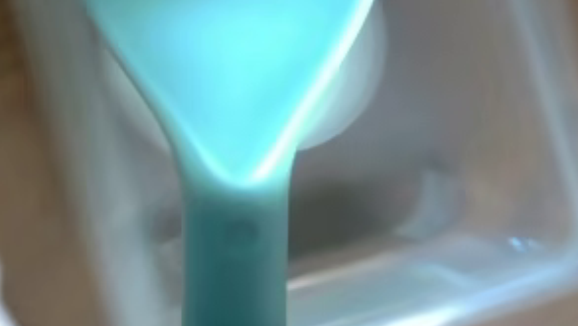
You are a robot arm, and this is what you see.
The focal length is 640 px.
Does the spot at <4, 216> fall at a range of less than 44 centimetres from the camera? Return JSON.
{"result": true}

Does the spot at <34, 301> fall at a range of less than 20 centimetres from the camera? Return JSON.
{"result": false}

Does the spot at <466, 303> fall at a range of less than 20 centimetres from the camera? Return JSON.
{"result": false}

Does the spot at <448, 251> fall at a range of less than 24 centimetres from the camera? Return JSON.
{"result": false}

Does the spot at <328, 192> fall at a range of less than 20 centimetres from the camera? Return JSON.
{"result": false}

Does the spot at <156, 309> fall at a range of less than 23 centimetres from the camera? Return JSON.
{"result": false}

